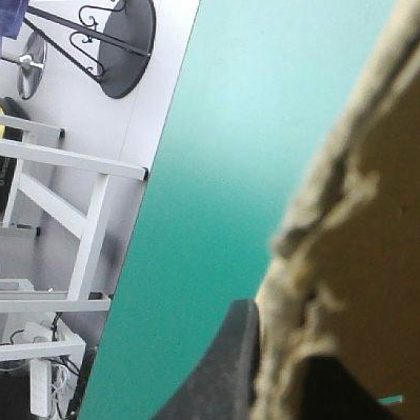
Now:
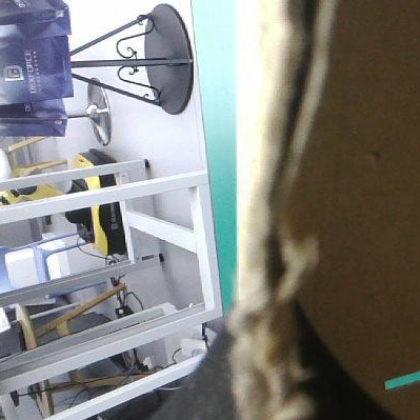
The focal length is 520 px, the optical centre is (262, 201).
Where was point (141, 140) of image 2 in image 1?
[65, 109]
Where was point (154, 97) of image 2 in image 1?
[97, 73]
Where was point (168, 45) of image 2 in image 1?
[132, 31]
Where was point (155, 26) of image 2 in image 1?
[125, 8]
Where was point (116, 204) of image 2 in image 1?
[12, 160]
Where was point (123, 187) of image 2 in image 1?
[28, 147]
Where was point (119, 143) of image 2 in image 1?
[40, 103]
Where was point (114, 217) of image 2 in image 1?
[4, 173]
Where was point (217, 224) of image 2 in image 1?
[141, 216]
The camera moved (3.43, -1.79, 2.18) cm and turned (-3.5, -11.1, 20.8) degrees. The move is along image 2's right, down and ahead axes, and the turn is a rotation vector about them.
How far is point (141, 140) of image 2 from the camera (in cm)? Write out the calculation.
In image 1: (65, 109)
Lens distortion: small
Without the rotation = (65, 109) rotated by (3.5, 11.1, -20.8) degrees = (146, 138)
Parallax in x = 146 - 141 = 5 px, too small to triangulate
Depth ≈ 289.6 cm
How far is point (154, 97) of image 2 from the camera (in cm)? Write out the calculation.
In image 1: (97, 73)
Lens distortion: small
Without the rotation = (97, 73) rotated by (3.5, 11.1, -20.8) degrees = (161, 94)
Parallax in x = 161 - 154 = 7 px, too small to triangulate
Depth ≈ 256.7 cm
